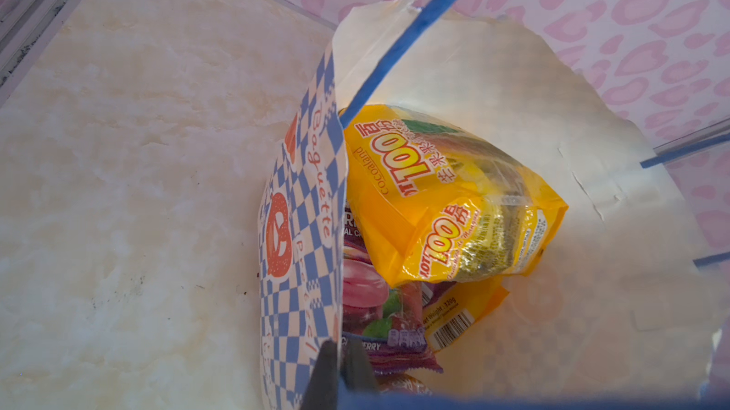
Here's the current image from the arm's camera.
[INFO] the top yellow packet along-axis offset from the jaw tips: 0.091 m
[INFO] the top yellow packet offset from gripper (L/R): Right by 0.071 m
